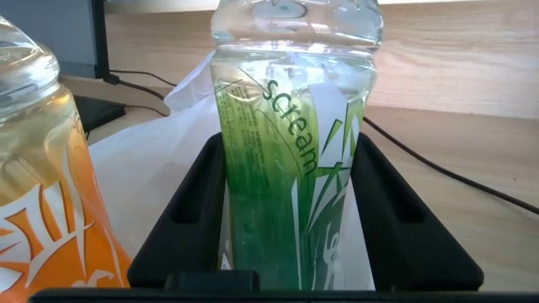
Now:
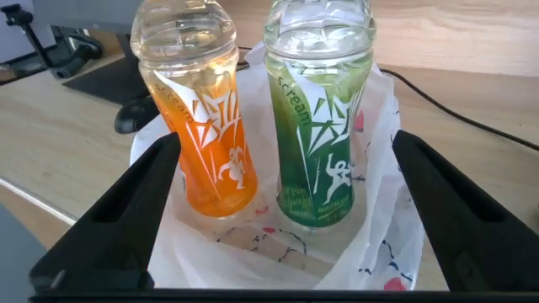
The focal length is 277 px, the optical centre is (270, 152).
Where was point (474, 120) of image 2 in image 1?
[458, 174]
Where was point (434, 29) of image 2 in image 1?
[398, 65]
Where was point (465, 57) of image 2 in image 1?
[434, 95]
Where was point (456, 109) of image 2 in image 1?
[435, 159]
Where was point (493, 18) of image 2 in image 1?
[460, 53]
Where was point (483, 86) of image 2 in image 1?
[459, 128]
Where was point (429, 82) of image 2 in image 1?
[398, 123]
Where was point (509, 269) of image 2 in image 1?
on the gripper
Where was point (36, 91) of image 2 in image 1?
out of view
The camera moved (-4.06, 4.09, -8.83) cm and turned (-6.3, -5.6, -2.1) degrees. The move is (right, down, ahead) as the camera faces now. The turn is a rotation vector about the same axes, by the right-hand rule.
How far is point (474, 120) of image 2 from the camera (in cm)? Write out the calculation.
Match in image 1: (458, 174)
Lens distortion: small
Corrected for the turn = (458, 174) rotated by (6.3, 5.6, 2.1) degrees = (499, 152)
Shift in y = 152 - 120 = 32 px
Pixels from centre = 152 - 152 = 0 px
Depth = (focal length * move down - pixels from centre * move ahead) / shift = (277 * 4.09 - 0 * (-8.83)) / 32 = (1132.93 - 0) / 32 = 1132.93 / 32 = 35.4 cm
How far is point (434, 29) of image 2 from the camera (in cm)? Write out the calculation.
Match in image 1: (398, 65)
Lens distortion: small
Corrected for the turn = (398, 65) rotated by (6.3, 5.6, 2.1) degrees = (443, 30)
Shift in x = 443 - 434 = 9 px, too small to triangulate
Depth: about 44.6 cm
